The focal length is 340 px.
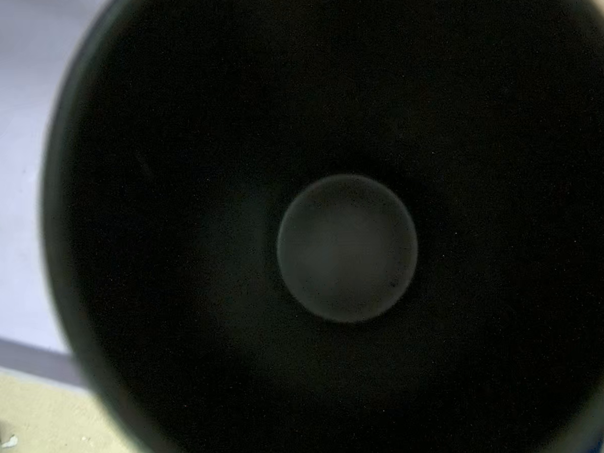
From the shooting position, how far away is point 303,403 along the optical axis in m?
0.08

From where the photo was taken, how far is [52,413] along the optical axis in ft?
0.62

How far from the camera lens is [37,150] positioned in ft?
0.62

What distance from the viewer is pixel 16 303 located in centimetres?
19.0

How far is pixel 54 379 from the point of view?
0.18 metres

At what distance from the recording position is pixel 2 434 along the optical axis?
0.635ft

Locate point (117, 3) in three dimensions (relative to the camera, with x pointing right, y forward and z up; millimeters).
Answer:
(-28, 58, 33)

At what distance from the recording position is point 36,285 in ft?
0.61

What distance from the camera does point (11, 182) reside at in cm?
19.2

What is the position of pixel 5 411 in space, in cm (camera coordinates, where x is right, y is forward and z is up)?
(-14.4, 19.3, -8.6)

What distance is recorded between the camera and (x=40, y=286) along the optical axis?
187mm

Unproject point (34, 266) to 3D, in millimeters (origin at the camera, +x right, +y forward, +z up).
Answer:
(-128, 188, -18)
